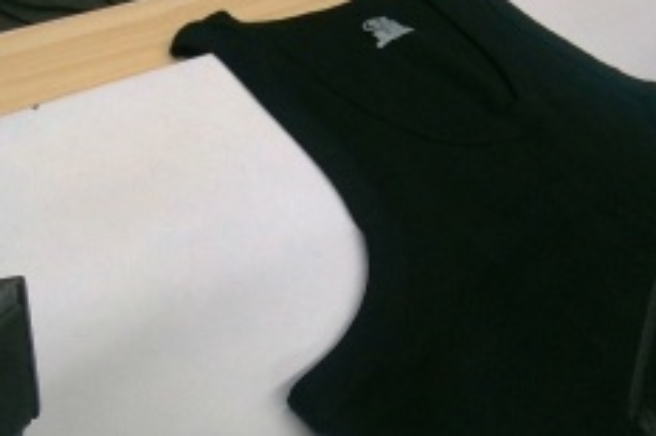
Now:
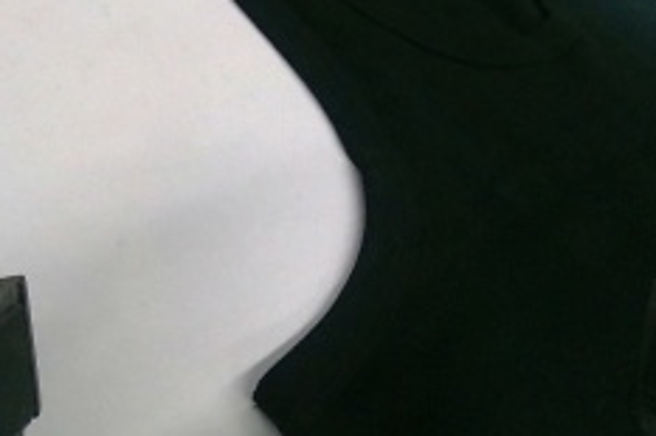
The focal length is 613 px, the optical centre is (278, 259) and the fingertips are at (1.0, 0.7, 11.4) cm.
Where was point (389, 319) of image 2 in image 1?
[389, 341]
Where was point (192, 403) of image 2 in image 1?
[234, 410]
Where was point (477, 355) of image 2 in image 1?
[456, 368]
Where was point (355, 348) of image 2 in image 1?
[362, 363]
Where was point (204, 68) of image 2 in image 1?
[242, 161]
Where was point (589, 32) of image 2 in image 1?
[554, 111]
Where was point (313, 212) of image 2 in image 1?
[329, 266]
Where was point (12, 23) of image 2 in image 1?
[99, 136]
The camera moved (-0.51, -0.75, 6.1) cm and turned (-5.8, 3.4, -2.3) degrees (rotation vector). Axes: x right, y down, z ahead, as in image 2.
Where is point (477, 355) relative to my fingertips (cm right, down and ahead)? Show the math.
Same point in image 1: (456, 368)
Lens distortion: small
Corrected for the turn = (456, 368) rotated by (5.8, -3.4, 2.3) degrees = (412, 310)
Shift in x = 412 − 477 = -65 px
Pixels from centre = 412 − 278 = 134 px
Depth = (focal length × move right − pixels from centre × move ahead) / shift = (613 × (-0.51) − 134 × 6.1) / (-65) = (-312.63 − 817.4) / (-65) = -1130.03 / (-65) = 17.4 cm
Right of the camera = (x − centre x) × depth / focal length = (477 − 278) × 17.4 / 613 = 5.6 cm
Down from the camera = (y − centre y) × depth / focal length = (355 − 259) × 17.4 / 613 = 2.7 cm
From the fingertips = (right, down, depth) − fingertips = (5.6, 2.7, 17.4) − (1.0, 0.7, 11.4) = (4.6, 2.0, 6.0) cm
Would the fingertips close on that exact spot? no
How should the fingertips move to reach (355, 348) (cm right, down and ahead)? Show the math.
Same point in image 1: (362, 363)
Lens distortion: small
Corrected for the turn = (362, 363) rotated by (5.8, -3.4, 2.3) degrees = (321, 302)
Shift in y = 302 − 348 = -46 px
Pixels from centre = 302 − 259 = 43 px
Depth = (focal length × move down − pixels from centre × move ahead) / shift = (613 × (-0.75) − 43 × 6.1) / (-46) = (-459.75 − 262.3) / (-46) = -722.05 / (-46) = 15.7 cm
Right of the camera = (x − centre x) × depth / focal length = (355 − 278) × 15.7 / 613 = 2.0 cm
Down from the camera = (y − centre y) × depth / focal length = (348 − 259) × 15.7 / 613 = 2.3 cm
From the fingertips = (right, down, depth) − fingertips = (2.0, 2.3, 15.7) − (1.0, 0.7, 11.4) = (1.0, 1.6, 4.3) cm
Would the fingertips close on that exact spot? no
